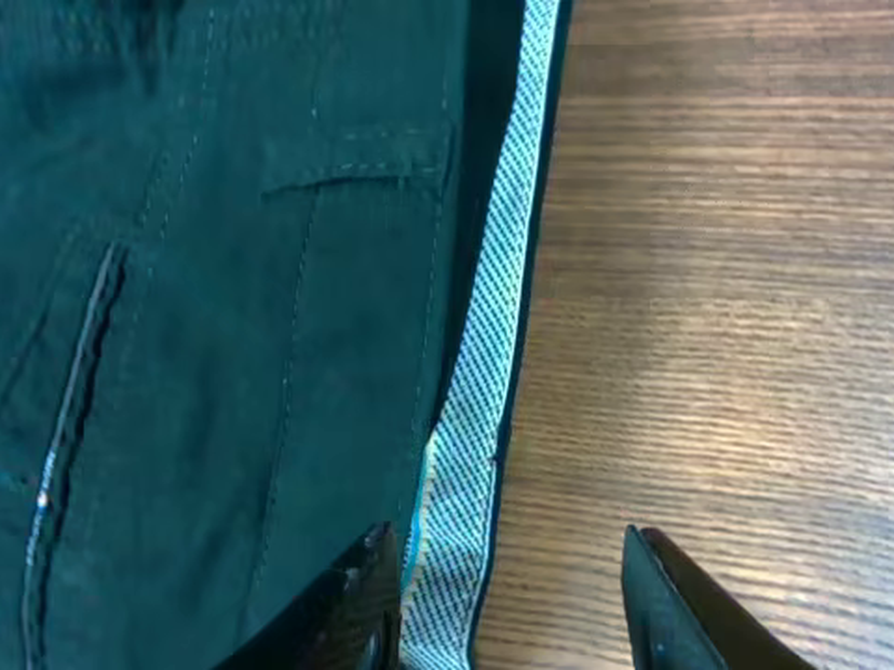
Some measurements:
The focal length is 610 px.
To aim the arm at the dark fabric at (246,142), jog it 0.09 metres to the left and 0.05 metres up.
The forward distance from the fingertips along the tool axis to the dark fabric at (246,142) is 0.13 metres.
